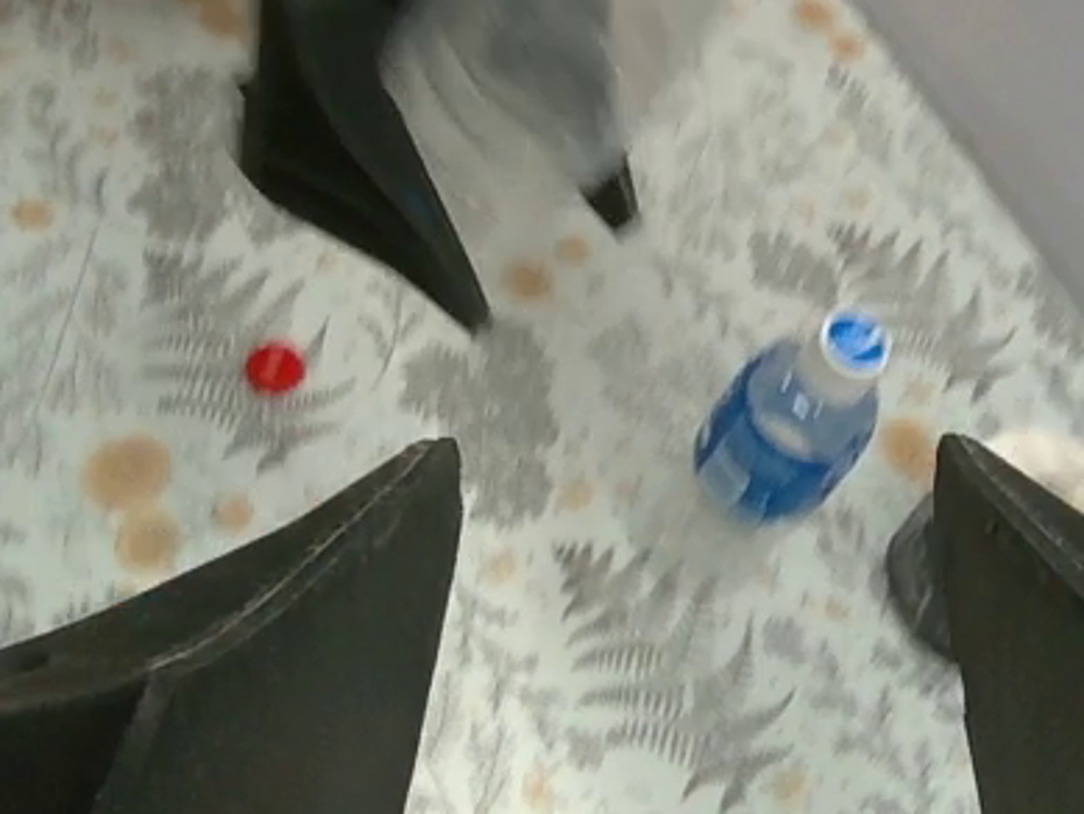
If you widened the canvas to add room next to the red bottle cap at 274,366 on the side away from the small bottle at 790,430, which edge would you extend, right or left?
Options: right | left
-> left
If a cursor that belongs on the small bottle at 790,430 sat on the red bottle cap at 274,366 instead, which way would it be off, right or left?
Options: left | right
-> left
